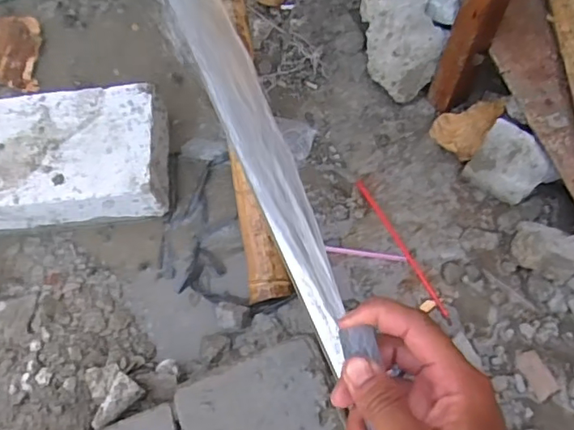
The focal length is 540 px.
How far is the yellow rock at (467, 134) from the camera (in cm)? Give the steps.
Edge pixels: (504, 99), (460, 161)
True size ≈ 12.2 cm
Size in pixels = √((504 − 460)² + (161 − 99)²) = 76 px
Distance = focal length × true size ÷ size in pixels = 540 × 12.2 ÷ 76 = 86.7 cm
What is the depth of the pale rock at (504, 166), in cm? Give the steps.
Edge pixels: (488, 130), (559, 178)
True size ≈ 12.7 cm
Size in pixels = √((559 − 488)² + (178 − 130)²) = 86 px
Distance = focal length × true size ÷ size in pixels = 540 × 12.7 ÷ 86 = 79.7 cm
